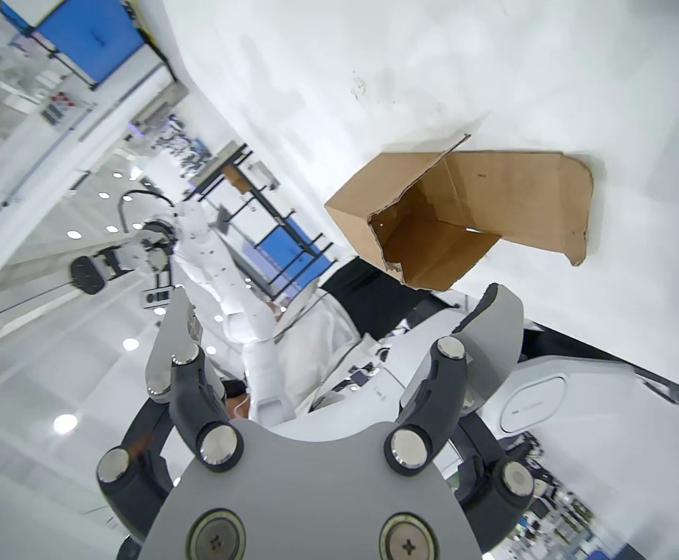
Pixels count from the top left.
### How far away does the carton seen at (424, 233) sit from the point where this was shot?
It's about 26.6 cm away.

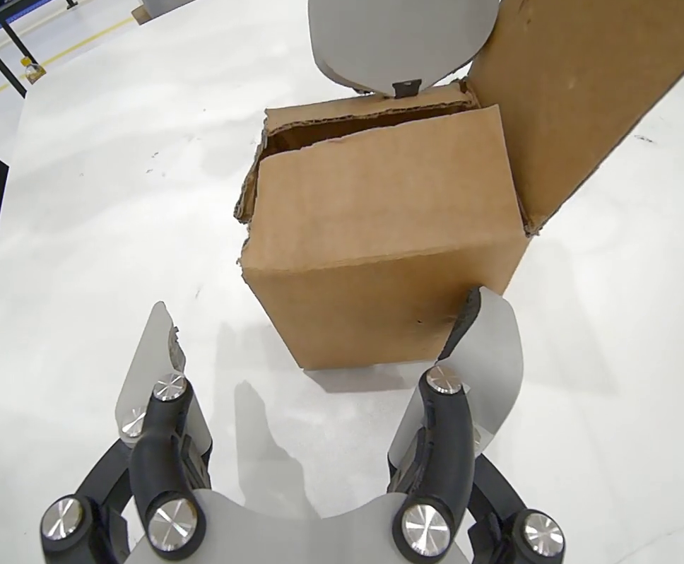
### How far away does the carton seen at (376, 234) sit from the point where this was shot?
It's about 9.8 cm away.

